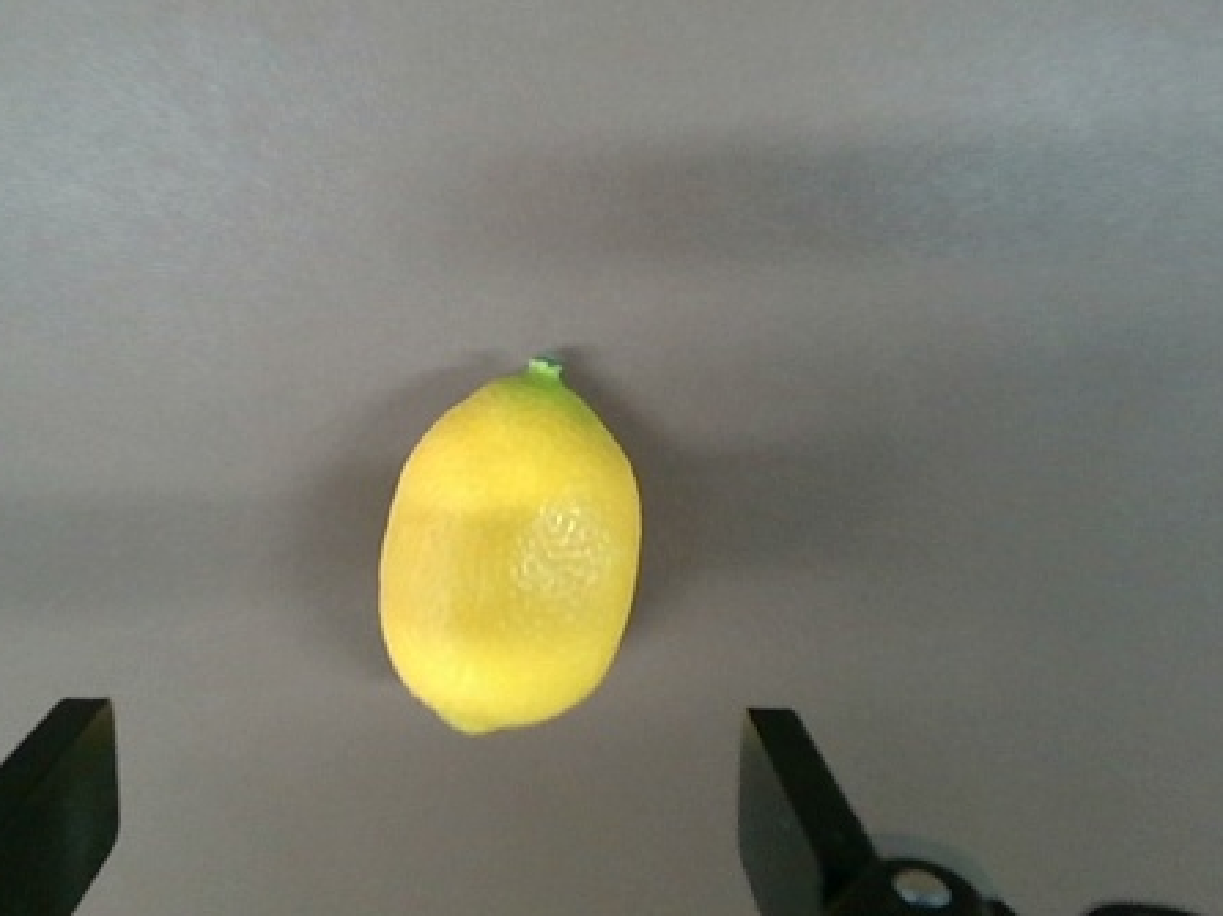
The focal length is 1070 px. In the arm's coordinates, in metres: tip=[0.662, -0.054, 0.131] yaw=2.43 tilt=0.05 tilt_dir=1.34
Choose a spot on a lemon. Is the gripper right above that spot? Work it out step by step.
Lemon: pixel (508, 563)
Going straight down, the gripper lands at: (444, 584)
Offset right in the picture ≈ 0.015 m
Offset up in the picture ≈ 0.005 m
Picture right, in the arm's axes = (cos(yaw), sin(yaw)) = (cos(2.43), sin(2.43)) = (-0.757, 0.653)
Picture up, in the arm's axes = (-sin(yaw), cos(yaw)) = (-0.653, -0.757)
Move = offset right × picture right + offset up × picture up = 0.015 × (-0.757, 0.653) + 0.005 × (-0.653, -0.757) = (-0.015, 0.006) m
Goal = tip + move = (0.662, -0.054) + (-0.015, 0.006) = (0.647, -0.048) m
Distance to move = √((-0.015)² + 0.006²) = 0.016 m
Lined up (within 0.02 m)? 0.016 < 0.02, so yes
